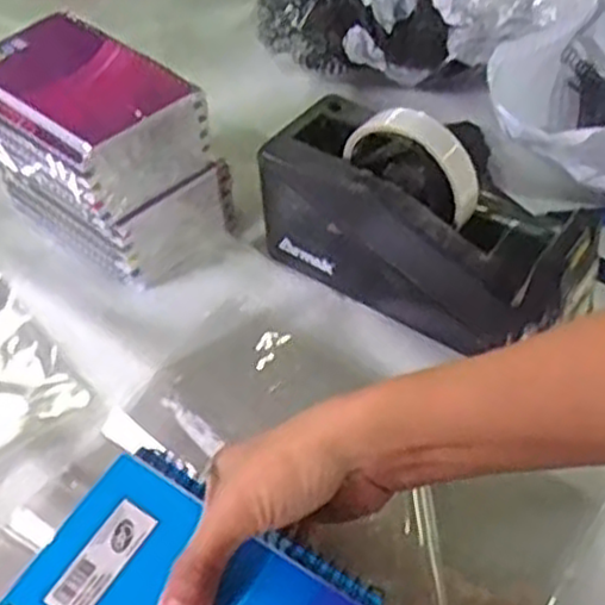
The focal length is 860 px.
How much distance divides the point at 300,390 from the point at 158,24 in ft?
1.431

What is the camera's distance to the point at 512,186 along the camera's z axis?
620 mm

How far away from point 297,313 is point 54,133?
172 mm

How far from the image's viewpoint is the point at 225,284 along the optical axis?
1.807 feet

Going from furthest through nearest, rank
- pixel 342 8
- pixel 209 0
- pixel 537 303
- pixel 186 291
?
pixel 209 0 > pixel 342 8 > pixel 186 291 > pixel 537 303

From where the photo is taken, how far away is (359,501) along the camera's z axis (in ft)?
1.217

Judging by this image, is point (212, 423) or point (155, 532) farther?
point (212, 423)

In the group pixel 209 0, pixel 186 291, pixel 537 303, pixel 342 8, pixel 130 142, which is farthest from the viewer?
pixel 209 0

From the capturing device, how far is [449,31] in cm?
62.7

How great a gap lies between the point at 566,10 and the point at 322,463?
39.7 cm

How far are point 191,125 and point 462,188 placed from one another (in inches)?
6.73

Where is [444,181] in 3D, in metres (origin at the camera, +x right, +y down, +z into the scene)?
(0.079, -0.067, 0.471)

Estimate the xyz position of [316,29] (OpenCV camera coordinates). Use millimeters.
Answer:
(11, -205, 650)

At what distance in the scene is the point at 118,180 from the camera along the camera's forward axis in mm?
506

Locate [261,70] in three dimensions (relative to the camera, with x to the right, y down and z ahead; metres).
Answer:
(-0.031, -0.183, 0.686)

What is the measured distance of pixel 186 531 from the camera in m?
0.371

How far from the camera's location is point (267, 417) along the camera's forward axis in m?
0.484

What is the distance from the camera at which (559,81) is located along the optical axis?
673 mm

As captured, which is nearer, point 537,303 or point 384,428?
point 384,428

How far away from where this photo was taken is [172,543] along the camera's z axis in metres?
0.369

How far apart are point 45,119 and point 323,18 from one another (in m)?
0.241

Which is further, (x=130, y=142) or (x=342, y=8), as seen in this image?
(x=342, y=8)

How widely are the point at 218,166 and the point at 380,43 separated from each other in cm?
17.9
